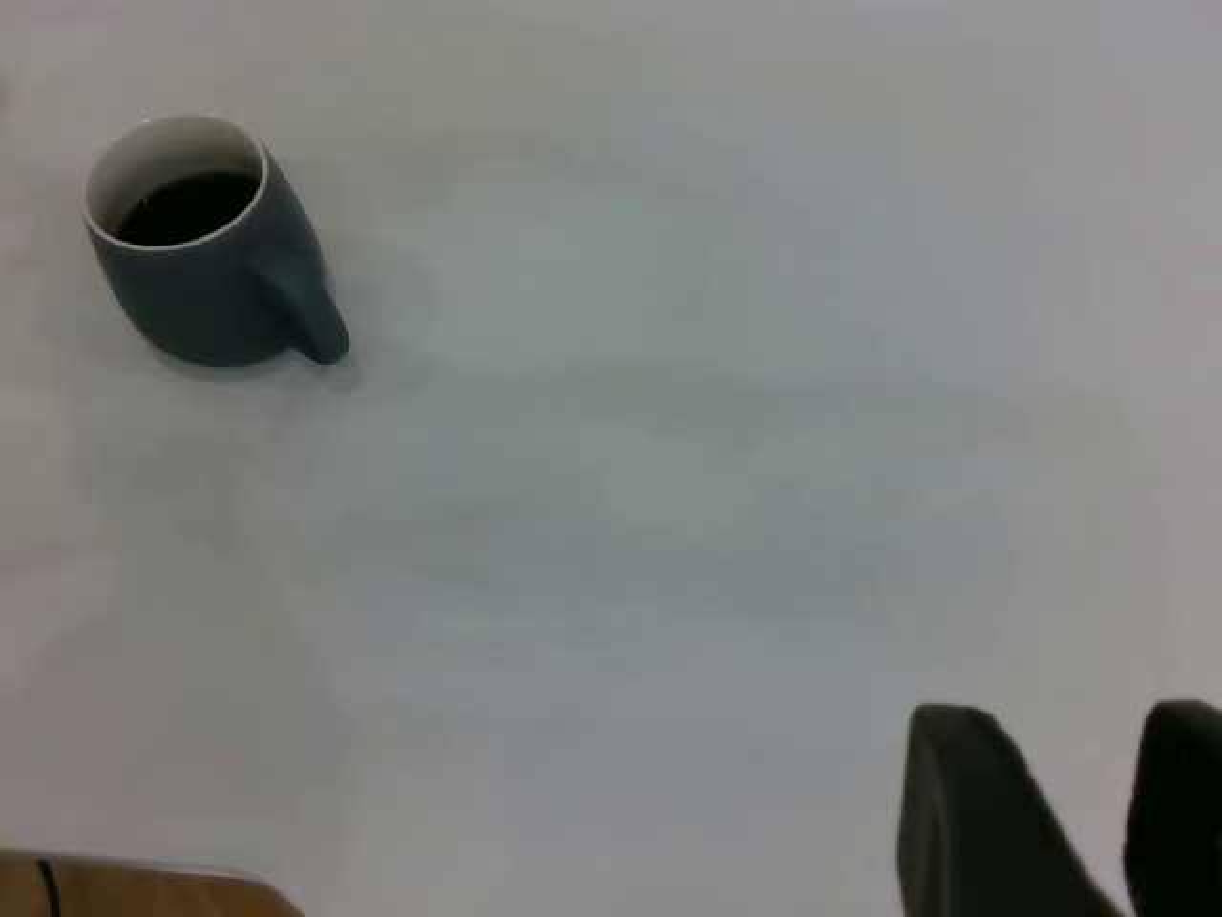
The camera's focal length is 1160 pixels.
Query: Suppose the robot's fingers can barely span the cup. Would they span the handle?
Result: Yes.
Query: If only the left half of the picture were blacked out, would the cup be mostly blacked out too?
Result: Yes.
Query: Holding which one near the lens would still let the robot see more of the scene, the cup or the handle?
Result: The handle.
